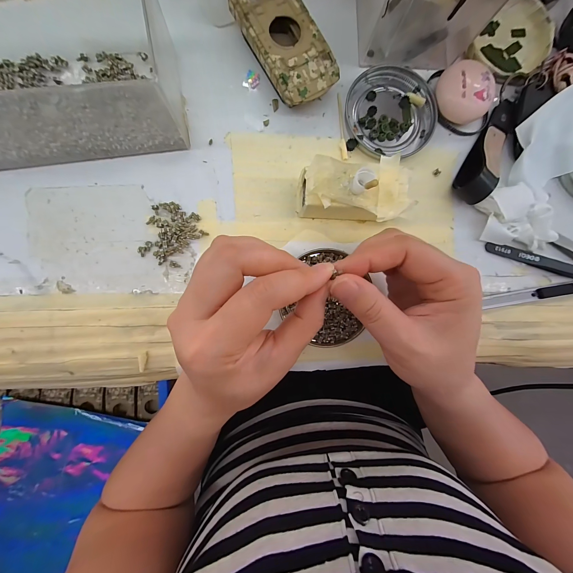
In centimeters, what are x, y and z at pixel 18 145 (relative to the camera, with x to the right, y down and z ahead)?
(-20.0, -10.6, 19.0)

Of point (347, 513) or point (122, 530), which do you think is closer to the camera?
point (347, 513)

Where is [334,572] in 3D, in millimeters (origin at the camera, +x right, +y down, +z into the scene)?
(28, 166, 148)

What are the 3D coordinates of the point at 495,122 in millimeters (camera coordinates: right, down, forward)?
(189, -148, 230)

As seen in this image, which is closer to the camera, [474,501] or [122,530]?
[474,501]

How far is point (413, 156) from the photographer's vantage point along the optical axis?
0.23 meters

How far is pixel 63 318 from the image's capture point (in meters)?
0.20

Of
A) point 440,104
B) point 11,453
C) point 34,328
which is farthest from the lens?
point 11,453

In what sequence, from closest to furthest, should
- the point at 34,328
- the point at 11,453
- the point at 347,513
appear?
1. the point at 347,513
2. the point at 34,328
3. the point at 11,453

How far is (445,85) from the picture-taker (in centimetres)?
21.6

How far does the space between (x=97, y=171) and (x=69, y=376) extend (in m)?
0.17

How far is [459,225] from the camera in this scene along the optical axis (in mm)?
229

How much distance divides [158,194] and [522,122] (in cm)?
31.7

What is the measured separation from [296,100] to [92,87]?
16.1 cm

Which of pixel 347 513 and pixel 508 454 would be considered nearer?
pixel 347 513

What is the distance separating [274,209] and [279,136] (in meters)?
0.06

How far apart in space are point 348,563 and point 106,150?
1.063 ft

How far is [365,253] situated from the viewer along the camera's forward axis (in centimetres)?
14.1

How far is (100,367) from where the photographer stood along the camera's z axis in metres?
0.20

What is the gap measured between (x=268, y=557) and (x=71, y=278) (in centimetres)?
23.9

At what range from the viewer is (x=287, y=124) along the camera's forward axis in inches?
8.66

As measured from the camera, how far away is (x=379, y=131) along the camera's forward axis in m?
0.22

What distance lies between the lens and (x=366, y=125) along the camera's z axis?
0.22 metres
